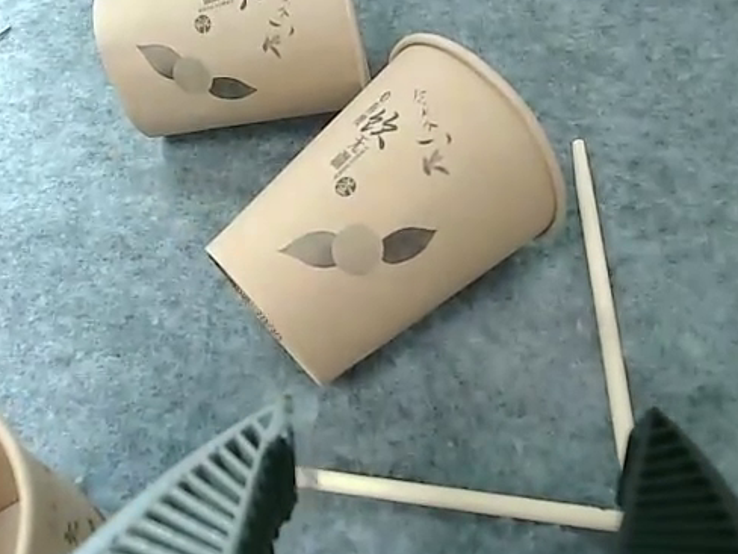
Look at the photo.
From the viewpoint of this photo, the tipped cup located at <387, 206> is 17.5 cm away.
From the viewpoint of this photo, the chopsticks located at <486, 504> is 18.9 cm away.
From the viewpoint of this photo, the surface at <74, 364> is 21.4 cm away.
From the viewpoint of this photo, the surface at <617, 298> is 22.0 cm away.
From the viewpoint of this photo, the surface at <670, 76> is 26.3 cm away.
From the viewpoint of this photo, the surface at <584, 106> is 25.6 cm away.
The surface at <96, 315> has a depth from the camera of 21.9 cm.
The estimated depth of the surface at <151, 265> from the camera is 22.6 cm.
